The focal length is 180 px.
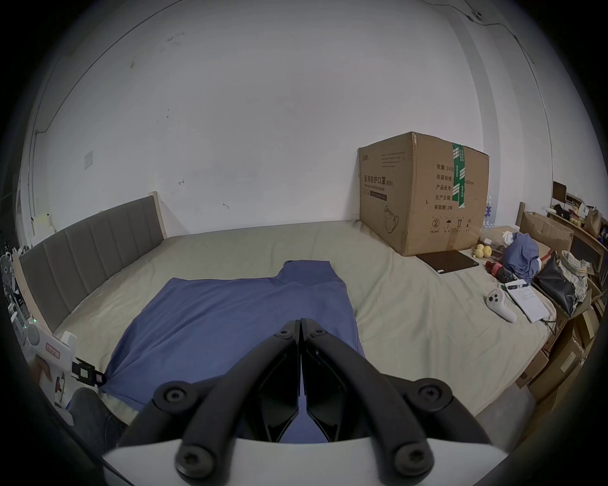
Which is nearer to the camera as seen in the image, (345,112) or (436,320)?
(436,320)

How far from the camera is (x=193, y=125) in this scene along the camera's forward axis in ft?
2.994

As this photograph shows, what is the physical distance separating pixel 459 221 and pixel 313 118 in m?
1.014

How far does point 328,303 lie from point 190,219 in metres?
1.205

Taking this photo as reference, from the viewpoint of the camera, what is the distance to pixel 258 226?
1.219m

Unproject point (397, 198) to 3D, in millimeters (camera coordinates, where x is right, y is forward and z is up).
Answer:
(399, 691, 191)

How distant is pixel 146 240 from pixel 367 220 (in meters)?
1.489

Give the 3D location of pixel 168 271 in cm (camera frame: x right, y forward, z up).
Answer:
(-59.9, 64.4, -12.4)

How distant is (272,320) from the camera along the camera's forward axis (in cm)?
40.9

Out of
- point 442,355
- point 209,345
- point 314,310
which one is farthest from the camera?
point 314,310

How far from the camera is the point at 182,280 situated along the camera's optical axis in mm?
579

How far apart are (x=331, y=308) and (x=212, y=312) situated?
1.051 feet

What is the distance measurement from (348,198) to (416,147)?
2.236 feet

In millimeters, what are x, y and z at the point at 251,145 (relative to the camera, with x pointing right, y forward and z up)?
(-334, 1013, 630)

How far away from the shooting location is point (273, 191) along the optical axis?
1140mm

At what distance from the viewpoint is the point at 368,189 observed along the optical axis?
1001 mm

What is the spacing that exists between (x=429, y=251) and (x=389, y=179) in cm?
37.4

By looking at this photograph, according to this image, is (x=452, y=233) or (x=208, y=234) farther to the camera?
(x=208, y=234)

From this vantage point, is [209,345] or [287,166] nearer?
[209,345]

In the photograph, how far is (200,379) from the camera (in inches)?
9.60

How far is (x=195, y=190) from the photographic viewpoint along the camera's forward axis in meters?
1.087

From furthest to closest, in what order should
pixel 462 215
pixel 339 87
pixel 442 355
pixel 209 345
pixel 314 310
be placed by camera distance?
pixel 339 87 → pixel 462 215 → pixel 314 310 → pixel 209 345 → pixel 442 355

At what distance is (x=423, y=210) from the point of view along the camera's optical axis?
602mm
